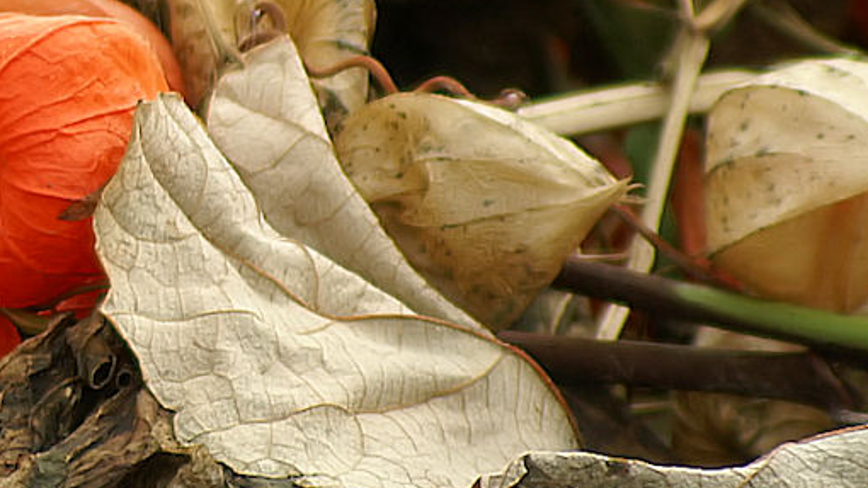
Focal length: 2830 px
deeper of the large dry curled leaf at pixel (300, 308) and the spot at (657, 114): spot at (657, 114)
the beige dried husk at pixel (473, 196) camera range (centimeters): 42.6
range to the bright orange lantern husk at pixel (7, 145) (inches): 16.1
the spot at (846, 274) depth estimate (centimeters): 43.5
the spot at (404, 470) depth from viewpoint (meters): 0.399
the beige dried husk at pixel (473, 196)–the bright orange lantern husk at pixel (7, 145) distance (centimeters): 7.2
